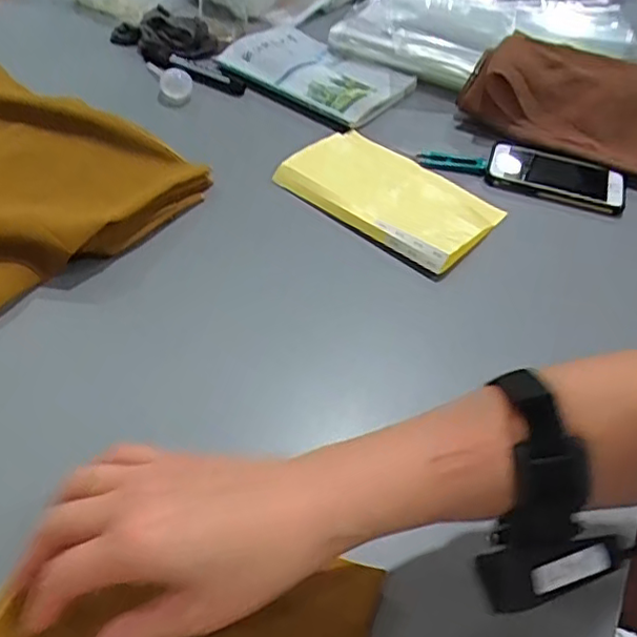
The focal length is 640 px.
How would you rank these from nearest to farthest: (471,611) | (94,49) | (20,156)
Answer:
(471,611), (20,156), (94,49)

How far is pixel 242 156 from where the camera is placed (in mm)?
669

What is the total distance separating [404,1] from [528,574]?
68.3cm

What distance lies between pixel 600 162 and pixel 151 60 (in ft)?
1.636

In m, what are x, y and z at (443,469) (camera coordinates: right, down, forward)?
(0.059, 0.071, 0.303)

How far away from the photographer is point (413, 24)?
814 millimetres

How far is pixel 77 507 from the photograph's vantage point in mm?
318

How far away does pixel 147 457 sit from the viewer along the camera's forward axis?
13.04 inches

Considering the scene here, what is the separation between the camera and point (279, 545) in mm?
288

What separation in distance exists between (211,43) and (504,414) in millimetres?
617

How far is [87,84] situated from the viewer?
743mm

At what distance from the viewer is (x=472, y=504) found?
1.013 feet

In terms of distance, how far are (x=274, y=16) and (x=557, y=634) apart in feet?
2.482

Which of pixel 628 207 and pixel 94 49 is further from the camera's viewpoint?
pixel 94 49

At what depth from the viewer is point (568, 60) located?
66.9 centimetres

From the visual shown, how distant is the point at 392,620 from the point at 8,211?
431 millimetres

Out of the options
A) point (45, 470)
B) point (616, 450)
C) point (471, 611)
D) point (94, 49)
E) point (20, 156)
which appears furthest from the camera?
point (94, 49)

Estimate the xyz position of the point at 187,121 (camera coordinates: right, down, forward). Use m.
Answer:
(-0.139, -0.209, 0.683)

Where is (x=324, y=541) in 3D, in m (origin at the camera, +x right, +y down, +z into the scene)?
(0.003, 0.101, 0.290)

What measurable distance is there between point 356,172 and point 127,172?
209mm

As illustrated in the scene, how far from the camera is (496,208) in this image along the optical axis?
62.1 centimetres

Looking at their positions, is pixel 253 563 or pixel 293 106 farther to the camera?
pixel 293 106

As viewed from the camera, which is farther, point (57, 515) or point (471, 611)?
point (471, 611)
